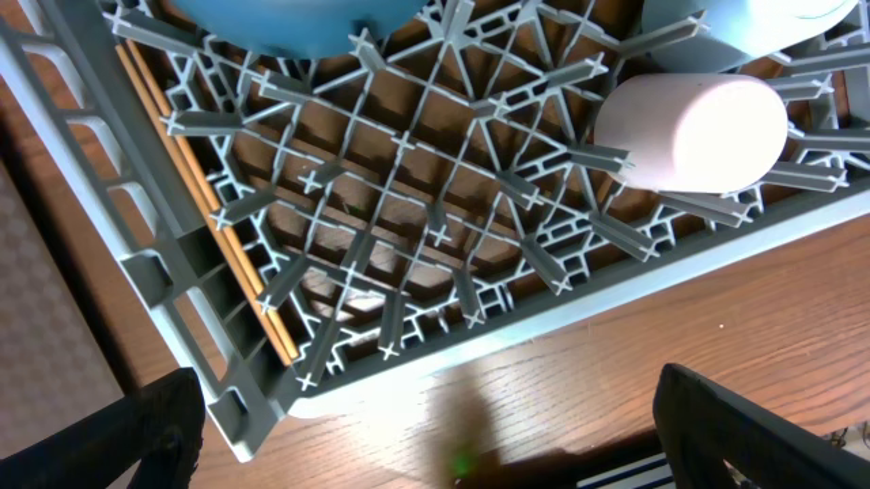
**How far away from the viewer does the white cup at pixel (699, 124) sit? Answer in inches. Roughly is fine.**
Close to 8 inches.

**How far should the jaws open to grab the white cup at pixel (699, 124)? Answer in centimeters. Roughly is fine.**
Close to 6 centimeters.

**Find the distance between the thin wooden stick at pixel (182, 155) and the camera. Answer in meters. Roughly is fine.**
Maybe 0.29 meters.

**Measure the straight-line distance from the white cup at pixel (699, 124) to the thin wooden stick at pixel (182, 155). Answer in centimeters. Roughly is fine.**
~31 centimeters

